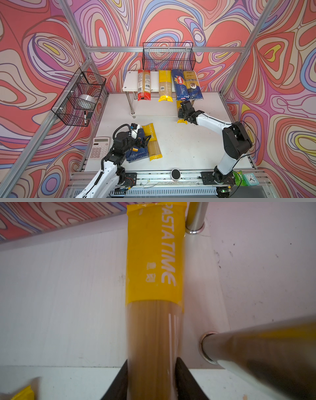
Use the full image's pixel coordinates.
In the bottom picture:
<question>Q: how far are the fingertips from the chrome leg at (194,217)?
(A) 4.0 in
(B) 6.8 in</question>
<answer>(B)</answer>
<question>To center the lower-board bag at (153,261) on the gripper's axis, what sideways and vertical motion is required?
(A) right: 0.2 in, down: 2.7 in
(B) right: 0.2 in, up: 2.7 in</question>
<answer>(B)</answer>
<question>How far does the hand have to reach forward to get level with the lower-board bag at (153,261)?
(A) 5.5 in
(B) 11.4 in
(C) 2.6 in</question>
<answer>(C)</answer>
